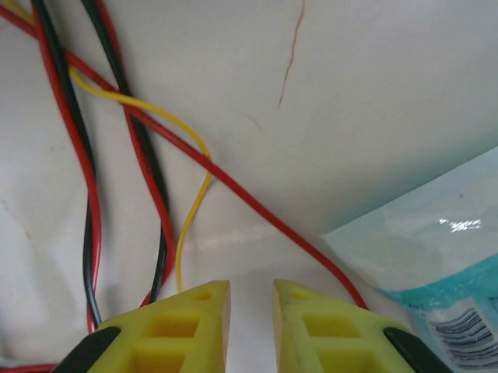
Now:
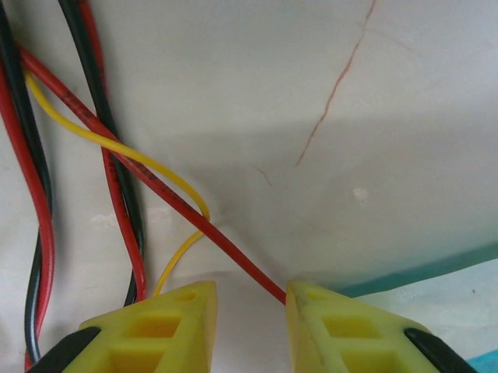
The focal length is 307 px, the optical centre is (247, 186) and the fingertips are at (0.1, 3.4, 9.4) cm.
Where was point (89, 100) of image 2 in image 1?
[114, 81]
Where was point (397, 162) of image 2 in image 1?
[364, 88]
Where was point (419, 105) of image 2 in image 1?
[369, 34]
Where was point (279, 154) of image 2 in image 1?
[262, 99]
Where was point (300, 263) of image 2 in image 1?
[299, 197]
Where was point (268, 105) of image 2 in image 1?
[246, 58]
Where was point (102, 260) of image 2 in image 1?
[138, 219]
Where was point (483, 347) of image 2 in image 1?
[482, 251]
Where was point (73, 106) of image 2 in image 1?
[103, 86]
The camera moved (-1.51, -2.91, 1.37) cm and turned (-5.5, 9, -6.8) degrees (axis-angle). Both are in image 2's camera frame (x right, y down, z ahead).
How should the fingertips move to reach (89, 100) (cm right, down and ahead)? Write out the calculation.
In image 1: (114, 81)
Lens distortion: small
Corrected for the turn = (114, 81) rotated by (5.5, -9, 6.8) degrees = (62, 16)
Disparity in y = 16 - 100 = -84 px
Pixels from centre = 16 - 186 = -170 px
Depth = (focal length * move down - pixels from centre * move ahead) / disparity = (307 * (-2.91) - (-170) * 1.37) / (-84) = (-893.37 - (-232.9)) / (-84) = -660.47 / (-84) = 7.9 cm
Right of the camera = (x - centre x) * depth / focal length = (89 - 247) * 7.9 / 307 = -4.1 cm
Down from the camera = (y - centre y) * depth / focal length = (100 - 186) * 7.9 / 307 = -2.2 cm
From the fingertips = (right, down, depth) - fingertips = (-4.1, -2.2, 7.9) - (0.1, 3.4, 9.4) = (-4.2, -5.6, -1.5) cm
Between the fingers? no
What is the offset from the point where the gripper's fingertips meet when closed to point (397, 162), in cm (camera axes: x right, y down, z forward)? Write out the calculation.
In image 1: (364, 88)
Lens distortion: small
Corrected for the turn = (364, 88) rotated by (5.5, -9, 6.8) degrees = (327, 72)
Disparity in y = 72 - 162 = -90 px
Pixels from centre = 72 - 186 = -114 px
Depth = (focal length * move down - pixels from centre * move ahead) / disparity = (307 * (-2.91) - (-114) * 1.37) / (-90) = (-893.37 - (-156.18)) / (-90) = -737.19 / (-90) = 8.2 cm
Right of the camera = (x - centre x) * depth / focal length = (397 - 247) * 8.2 / 307 = 4.0 cm
Down from the camera = (y - centre y) * depth / focal length = (162 - 186) * 8.2 / 307 = -0.6 cm
From the fingertips = (right, down, depth) - fingertips = (4.0, -0.6, 8.2) - (0.1, 3.4, 9.4) = (3.9, -4.0, -1.2) cm
Between the fingers? no
